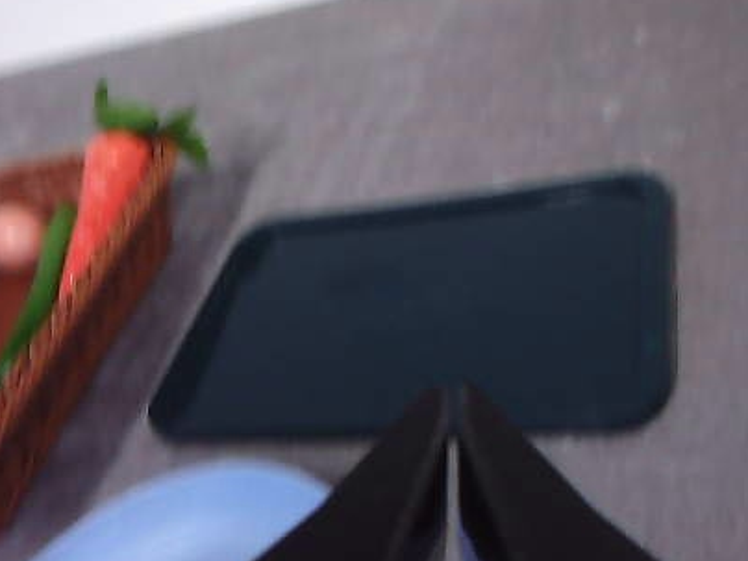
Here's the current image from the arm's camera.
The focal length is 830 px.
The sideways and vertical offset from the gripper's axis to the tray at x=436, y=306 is 1 centimeter left and 13 centimeters down.
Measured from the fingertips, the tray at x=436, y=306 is 31 centimeters away.
